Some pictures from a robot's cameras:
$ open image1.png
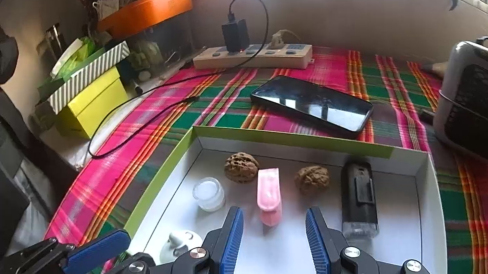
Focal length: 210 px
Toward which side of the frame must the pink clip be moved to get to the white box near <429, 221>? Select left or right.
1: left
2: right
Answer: 2
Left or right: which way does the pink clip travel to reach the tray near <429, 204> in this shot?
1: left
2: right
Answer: 2
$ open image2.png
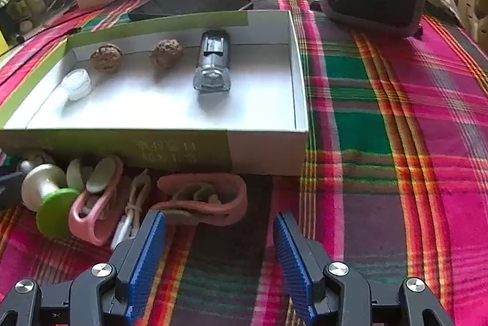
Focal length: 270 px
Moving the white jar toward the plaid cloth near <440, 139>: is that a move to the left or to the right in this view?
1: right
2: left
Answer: 1
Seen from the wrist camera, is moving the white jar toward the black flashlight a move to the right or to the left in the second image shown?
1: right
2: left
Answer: 1
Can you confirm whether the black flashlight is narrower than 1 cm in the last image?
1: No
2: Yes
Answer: 1
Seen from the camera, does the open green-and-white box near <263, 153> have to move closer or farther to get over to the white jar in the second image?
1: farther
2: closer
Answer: 1
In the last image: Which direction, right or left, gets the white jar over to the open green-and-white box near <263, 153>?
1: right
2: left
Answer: 1
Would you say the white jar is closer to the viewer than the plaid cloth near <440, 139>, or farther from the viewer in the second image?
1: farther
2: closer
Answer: 1
